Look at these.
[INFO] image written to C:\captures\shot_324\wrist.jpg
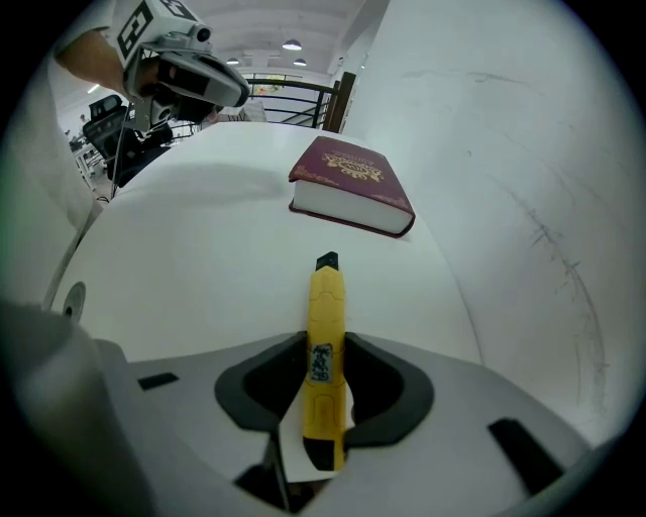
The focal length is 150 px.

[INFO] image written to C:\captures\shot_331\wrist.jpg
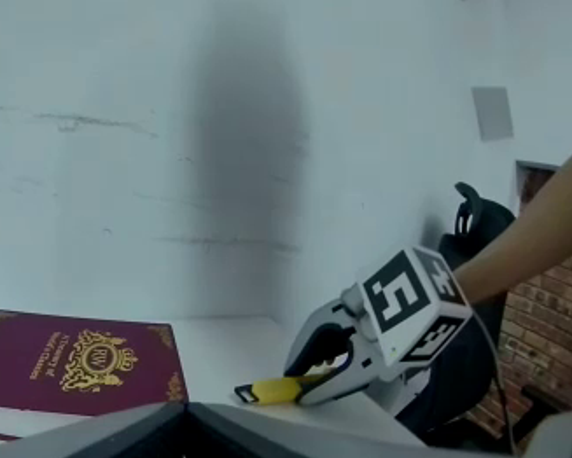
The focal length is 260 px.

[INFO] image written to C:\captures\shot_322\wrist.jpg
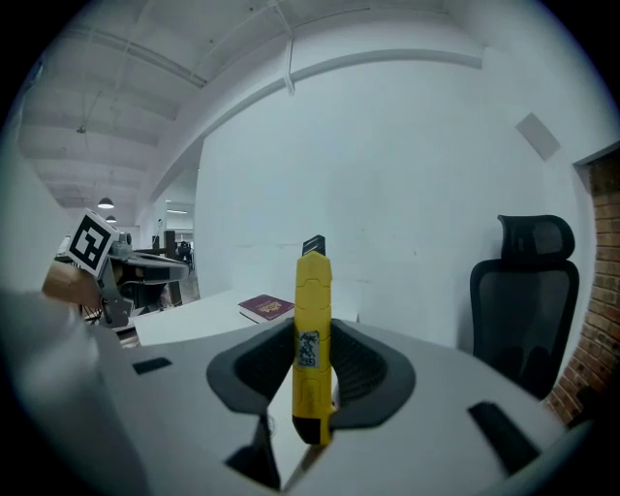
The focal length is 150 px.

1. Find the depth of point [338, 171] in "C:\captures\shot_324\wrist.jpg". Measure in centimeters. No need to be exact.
19
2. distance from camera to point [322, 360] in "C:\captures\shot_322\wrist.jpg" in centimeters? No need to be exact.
9
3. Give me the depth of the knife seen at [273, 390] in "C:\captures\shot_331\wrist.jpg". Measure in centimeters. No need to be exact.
26
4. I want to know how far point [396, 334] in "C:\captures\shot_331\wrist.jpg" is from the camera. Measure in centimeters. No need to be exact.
22
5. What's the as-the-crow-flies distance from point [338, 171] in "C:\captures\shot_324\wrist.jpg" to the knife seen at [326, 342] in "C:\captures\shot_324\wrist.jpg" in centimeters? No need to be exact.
20
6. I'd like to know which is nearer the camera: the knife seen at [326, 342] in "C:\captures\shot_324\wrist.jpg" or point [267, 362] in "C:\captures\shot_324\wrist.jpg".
point [267, 362] in "C:\captures\shot_324\wrist.jpg"
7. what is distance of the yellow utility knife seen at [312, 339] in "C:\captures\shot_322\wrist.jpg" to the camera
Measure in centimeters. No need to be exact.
10
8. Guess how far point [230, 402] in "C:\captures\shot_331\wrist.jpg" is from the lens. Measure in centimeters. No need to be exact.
25
